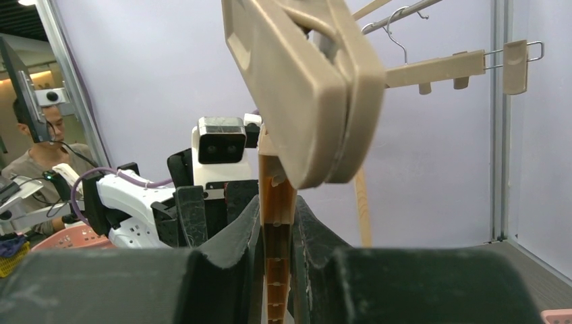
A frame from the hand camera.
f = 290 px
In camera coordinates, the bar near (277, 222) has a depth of 10.7 centimeters.
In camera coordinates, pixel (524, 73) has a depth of 31.6 centimeters.
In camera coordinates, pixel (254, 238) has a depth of 9.1 centimeters.
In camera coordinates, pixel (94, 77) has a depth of 73.0 centimeters.
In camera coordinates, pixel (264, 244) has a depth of 11.1 centimeters.
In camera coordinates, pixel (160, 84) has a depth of 73.1 centimeters.
